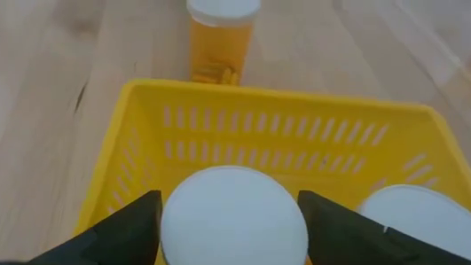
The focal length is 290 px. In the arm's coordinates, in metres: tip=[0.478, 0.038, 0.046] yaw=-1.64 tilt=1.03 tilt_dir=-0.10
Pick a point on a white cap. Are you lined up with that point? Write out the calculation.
White cap: pixel (235, 229)
Where the gripper would land, going straight down: (234, 208)
Offset right in the picture ≈ -0.003 m
Offset up in the picture ≈ -0.015 m
Picture right, in the arm's axes = (cos(yaw), sin(yaw)) = (cos(-1.64), sin(-1.64)) = (-0.069, -0.998)
Picture up, in the arm's axes = (-sin(yaw), cos(yaw)) = (0.998, -0.069)
Move = offset right × picture right + offset up × picture up = -0.003 × (-0.069, -0.998) + (-0.015) × (0.998, -0.069) = (-0.015, 0.004) m
Goal = tip + move = (0.478, 0.038) + (-0.015, 0.004) = (0.463, 0.042) m
Distance to move = √((-0.015)² + 0.004²) = 0.016 m
Lined up (within 0.02 m)? 0.016 < 0.02, so yes
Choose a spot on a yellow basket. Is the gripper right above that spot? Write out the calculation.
Yellow basket: pixel (340, 146)
Where the gripper would land, going straight down: (234, 208)
Offset right in the picture ≈ 0.064 m
Offset up in the picture ≈ 0.052 m
Picture right, in the arm's axes = (cos(yaw), sin(yaw)) = (cos(-1.64), sin(-1.64)) = (-0.069, -0.998)
Picture up, in the arm's axes = (-sin(yaw), cos(yaw)) = (0.998, -0.069)
Move = offset right × picture right + offset up × picture up = 0.064 × (-0.069, -0.998) + 0.052 × (0.998, -0.069) = (0.047, -0.067) m
Goal = tip + move = (0.478, 0.038) + (0.047, -0.067) = (0.525, -0.029) m
Distance to move = √(0.047² + (-0.067)²) = 0.082 m
Lined up (within 0.02 m)? 0.082 ≥ 0.02, so no
